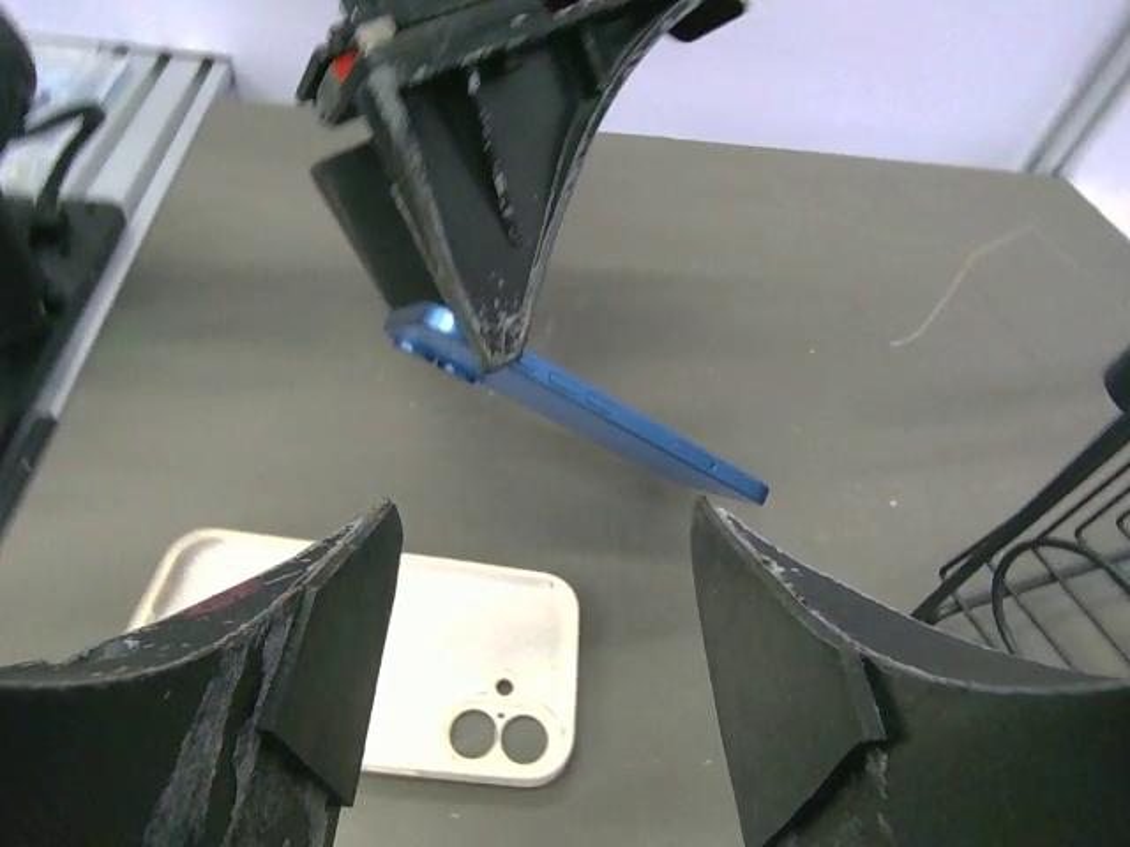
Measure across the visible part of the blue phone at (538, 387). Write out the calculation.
Real span ≈ 14.5 cm
Endpoints: (393, 312), (762, 503)
Span in the image = √((762 − 393)² + (503 − 312)²) = 416 px
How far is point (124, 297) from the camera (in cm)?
34.5
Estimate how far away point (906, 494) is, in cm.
33.5
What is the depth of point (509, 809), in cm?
22.1
